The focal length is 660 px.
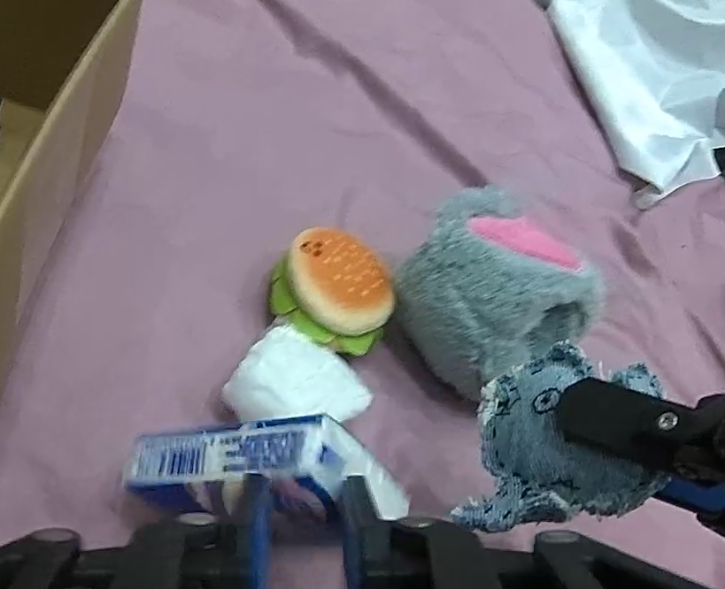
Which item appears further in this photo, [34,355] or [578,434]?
[34,355]

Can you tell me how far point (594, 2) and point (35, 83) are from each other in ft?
1.807

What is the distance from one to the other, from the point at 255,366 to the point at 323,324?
33mm

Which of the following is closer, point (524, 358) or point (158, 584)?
point (158, 584)

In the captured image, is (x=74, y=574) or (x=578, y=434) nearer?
(x=74, y=574)

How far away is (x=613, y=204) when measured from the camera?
1.420ft

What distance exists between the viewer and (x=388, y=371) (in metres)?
0.268

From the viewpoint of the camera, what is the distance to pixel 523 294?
0.775 feet

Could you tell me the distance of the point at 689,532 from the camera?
0.281 meters

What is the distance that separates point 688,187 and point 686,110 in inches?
7.81

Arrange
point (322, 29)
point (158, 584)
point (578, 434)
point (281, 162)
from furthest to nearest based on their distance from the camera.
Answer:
1. point (322, 29)
2. point (281, 162)
3. point (578, 434)
4. point (158, 584)

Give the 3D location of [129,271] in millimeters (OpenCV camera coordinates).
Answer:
(-90, -10, 244)

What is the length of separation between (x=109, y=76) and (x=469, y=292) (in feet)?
0.496

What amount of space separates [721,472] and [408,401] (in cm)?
15.5

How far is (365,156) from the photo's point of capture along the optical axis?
341 mm

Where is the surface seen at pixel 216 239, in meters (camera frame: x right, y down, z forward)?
(-0.061, -0.023, 0.271)

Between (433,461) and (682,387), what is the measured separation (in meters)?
0.185

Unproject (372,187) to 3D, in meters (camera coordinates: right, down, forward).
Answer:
(0.005, -0.054, 0.329)

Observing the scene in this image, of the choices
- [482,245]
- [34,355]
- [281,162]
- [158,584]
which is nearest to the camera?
[158,584]

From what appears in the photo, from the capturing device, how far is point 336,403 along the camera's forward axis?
8.77 inches

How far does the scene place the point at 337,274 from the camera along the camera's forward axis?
248 mm

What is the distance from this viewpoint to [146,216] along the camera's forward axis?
0.858 feet

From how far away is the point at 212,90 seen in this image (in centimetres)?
32.0
